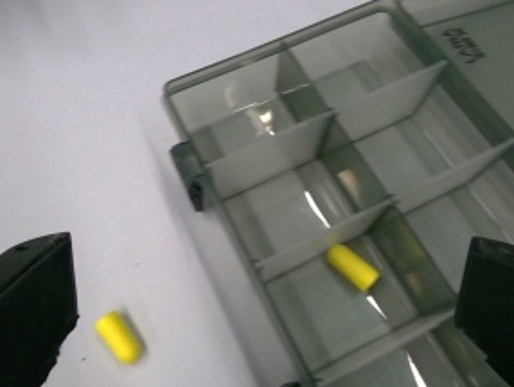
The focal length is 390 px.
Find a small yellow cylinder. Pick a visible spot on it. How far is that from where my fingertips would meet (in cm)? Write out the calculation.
Where the fingertips would meet: pixel (256, 238), depth ≈ 11.2 cm
Small yellow cylinder: pixel (344, 260), depth ≈ 18.5 cm
Forward = object depth − fingertip depth = 18.5 − 11.2 = 7.3 cm
Right of the fingertips ≈ 4.7 cm
Down from the fingertips ≈ 1.4 cm
Straight-line distance = √(forward² + right² + down²) = √(7.3² + 4.7² + 1.4²) = 8.8 cm
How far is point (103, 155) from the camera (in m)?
0.22
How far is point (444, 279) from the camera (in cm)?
14.8
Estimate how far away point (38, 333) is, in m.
0.07
